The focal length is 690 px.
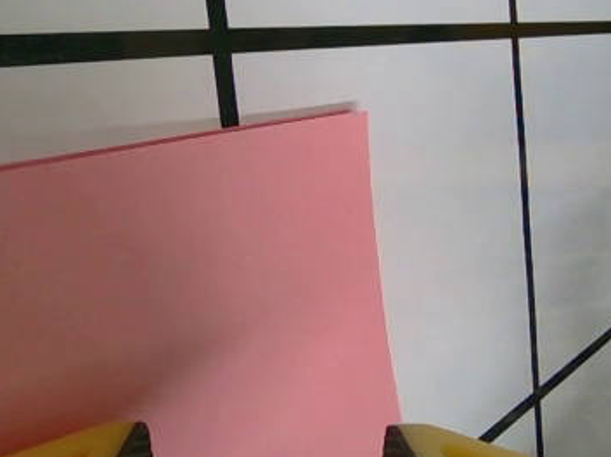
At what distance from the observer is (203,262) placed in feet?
0.352

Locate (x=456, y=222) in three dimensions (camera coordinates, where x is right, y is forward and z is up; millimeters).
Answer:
(35, 162, 2)

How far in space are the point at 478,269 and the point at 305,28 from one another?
79 mm

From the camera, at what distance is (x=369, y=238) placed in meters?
0.138

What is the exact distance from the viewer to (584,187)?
0.705ft

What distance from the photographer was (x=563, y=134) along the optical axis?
0.203 meters

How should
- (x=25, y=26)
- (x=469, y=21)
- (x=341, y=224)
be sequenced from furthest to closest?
1. (x=469, y=21)
2. (x=341, y=224)
3. (x=25, y=26)

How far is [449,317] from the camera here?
16.2 cm

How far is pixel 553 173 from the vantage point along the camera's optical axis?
0.653ft

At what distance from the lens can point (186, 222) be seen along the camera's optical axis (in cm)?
10.4

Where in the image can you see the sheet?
[87,286]

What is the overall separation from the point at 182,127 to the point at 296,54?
0.095ft

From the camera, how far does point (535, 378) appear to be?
196 mm

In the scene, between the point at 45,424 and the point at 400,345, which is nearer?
the point at 45,424

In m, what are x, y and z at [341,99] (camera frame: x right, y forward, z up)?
(0.007, 0.130, 0.024)

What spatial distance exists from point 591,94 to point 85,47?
0.569ft

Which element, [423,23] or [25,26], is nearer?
[25,26]

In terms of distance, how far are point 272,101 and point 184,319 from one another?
4.0cm
